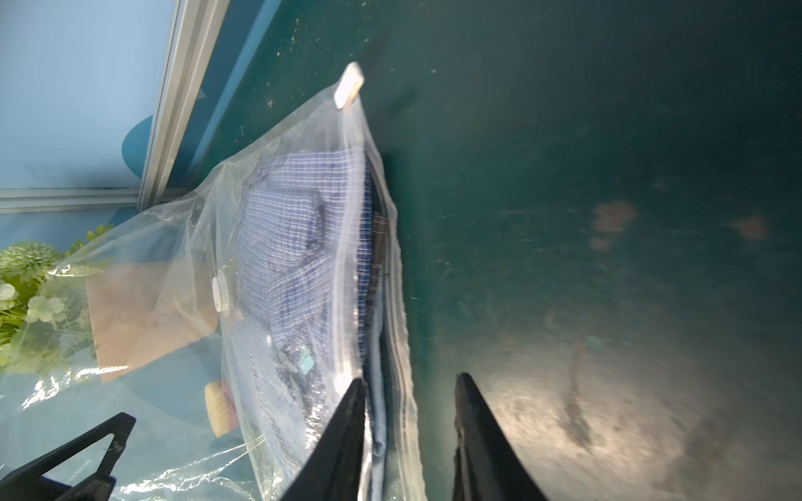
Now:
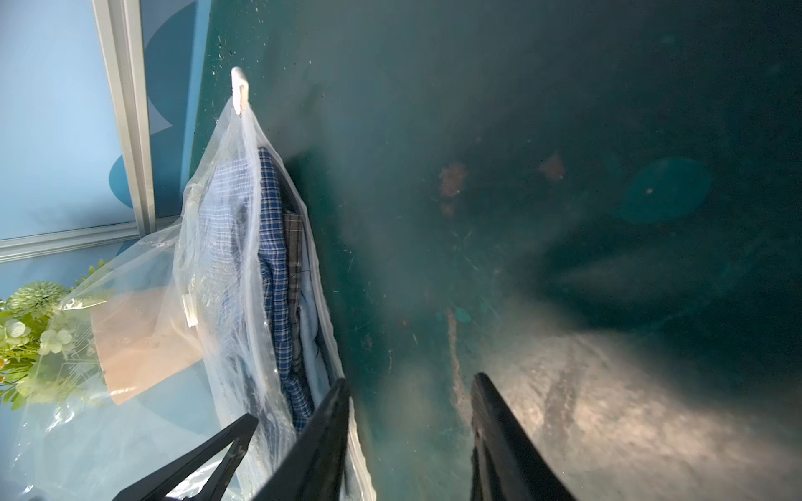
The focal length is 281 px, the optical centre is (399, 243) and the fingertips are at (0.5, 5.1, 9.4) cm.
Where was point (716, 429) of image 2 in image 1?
out of view
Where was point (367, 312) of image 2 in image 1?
[458, 323]
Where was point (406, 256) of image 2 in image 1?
[529, 278]
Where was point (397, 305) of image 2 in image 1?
[504, 323]
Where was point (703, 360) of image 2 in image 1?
out of view
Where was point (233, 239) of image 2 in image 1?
[309, 232]
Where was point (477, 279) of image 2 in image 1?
[624, 313]
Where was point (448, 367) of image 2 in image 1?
[567, 390]
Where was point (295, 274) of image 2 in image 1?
[375, 276]
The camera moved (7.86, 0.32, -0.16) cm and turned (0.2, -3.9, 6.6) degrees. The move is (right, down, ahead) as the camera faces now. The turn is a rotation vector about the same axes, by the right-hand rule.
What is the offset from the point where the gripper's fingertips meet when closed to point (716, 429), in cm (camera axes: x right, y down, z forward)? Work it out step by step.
In image 1: out of view, so can't triangulate
Depth by eye ≈ 7.6 cm
Right of the camera ≈ 8.6 cm
Down from the camera ≈ 4.7 cm
Offset = (right, down, depth) − fingertips = (8.6, 4.7, 7.6) − (0.5, 5.1, 9.4) = (8.1, -0.4, -1.8) cm
Is that point where the fingertips would close? no
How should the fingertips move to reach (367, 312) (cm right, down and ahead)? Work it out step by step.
In image 1: (458, 323)
Lens distortion: small
With the camera's turn undone = (458, 323) rotated by (-0.2, 3.9, -6.6) degrees = (487, 317)
Parallax in x = 487 − 367 = 120 px
Pixels from centre = 487 − 399 = 88 px
Depth = (focal length × move right − pixels from centre × move ahead) / parallax = (281 × 7.86 − 88 × (-0.16)) / 120 = (2208.66 − (-14.08)) / 120 = 2222.74 / 120 = 18.5 cm
Right of the camera ≈ -2.1 cm
Down from the camera ≈ 4.2 cm
Offset = (right, down, depth) − fingertips = (-2.1, 4.2, 18.5) − (0.5, 5.1, 9.4) = (-2.6, -0.9, 9.1) cm
Is that point where the fingertips would close? no
